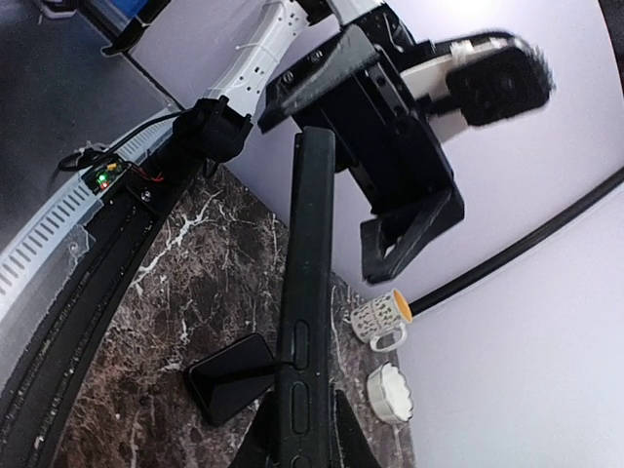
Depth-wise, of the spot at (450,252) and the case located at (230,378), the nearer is the case located at (230,378).
